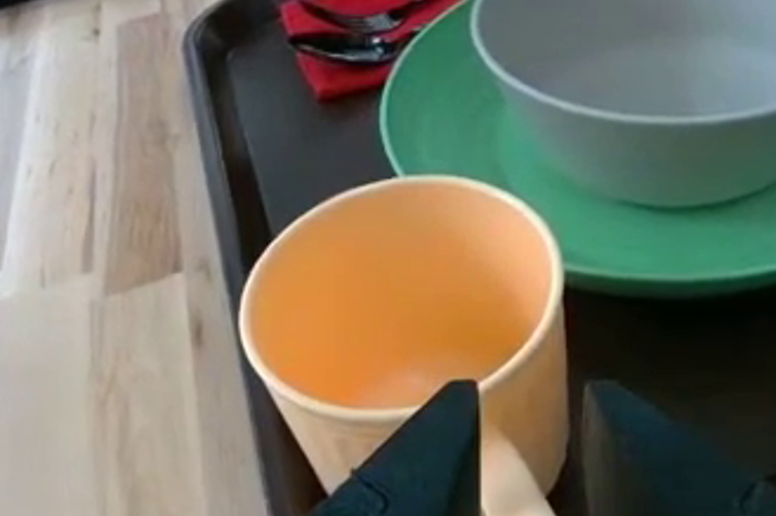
Horizontally speaking, is the cup @ (402, 295) right of the tool tip?
No
In the approach direction, what's the distance between the fingertips and the cup @ (402, 295)? Roughly is fine.
142 mm
